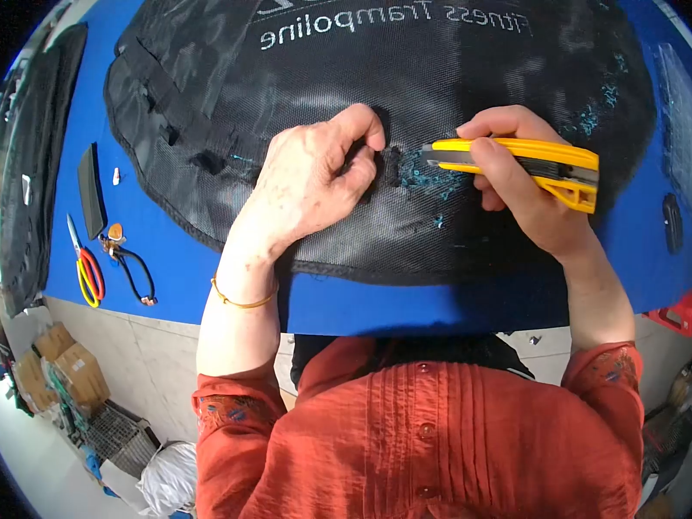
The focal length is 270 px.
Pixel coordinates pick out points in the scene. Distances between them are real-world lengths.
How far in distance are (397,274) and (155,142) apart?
33.1 centimetres

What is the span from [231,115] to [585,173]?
0.313 m

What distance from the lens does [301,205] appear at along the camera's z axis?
17.9 centimetres

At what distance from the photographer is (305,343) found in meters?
0.446

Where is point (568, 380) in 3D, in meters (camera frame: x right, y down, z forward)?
(0.262, 0.142, 0.204)

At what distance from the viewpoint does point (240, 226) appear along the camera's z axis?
20.0 cm

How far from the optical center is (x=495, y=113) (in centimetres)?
13.4

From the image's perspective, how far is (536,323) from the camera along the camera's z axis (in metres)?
0.270

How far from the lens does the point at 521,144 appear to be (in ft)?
0.421

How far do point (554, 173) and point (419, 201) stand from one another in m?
0.131

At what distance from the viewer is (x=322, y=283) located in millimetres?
279

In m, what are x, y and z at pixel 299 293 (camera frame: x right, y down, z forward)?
(-0.052, 0.038, 0.286)

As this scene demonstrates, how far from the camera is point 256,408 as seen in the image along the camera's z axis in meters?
0.228

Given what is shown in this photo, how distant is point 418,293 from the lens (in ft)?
0.870

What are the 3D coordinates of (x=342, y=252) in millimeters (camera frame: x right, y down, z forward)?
(-4, -7, 259)

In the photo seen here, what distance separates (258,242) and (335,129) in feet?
0.326

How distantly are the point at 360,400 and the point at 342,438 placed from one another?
0.039m
